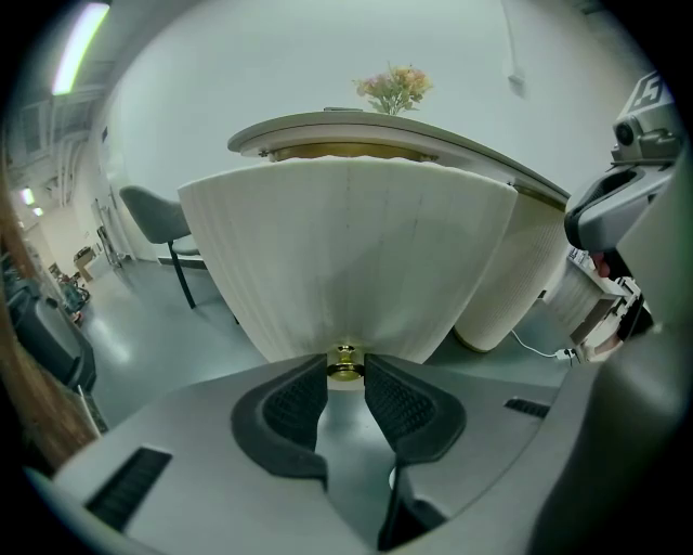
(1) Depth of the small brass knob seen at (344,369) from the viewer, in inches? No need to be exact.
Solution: 4
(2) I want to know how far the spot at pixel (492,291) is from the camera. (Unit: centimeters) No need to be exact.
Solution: 55
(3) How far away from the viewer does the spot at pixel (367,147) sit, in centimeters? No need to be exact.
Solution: 21
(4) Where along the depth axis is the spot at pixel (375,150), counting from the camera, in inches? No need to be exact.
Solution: 8
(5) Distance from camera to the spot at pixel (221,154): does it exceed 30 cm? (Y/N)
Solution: Y
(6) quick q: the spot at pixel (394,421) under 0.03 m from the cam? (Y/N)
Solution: N
